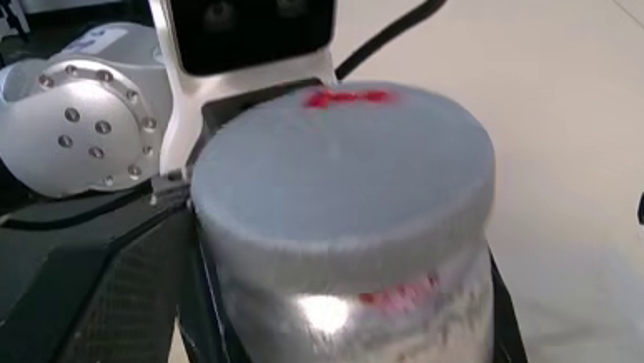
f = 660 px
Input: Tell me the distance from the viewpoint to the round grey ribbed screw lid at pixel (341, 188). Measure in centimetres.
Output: 9.8
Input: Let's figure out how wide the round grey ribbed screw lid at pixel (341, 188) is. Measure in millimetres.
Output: 47
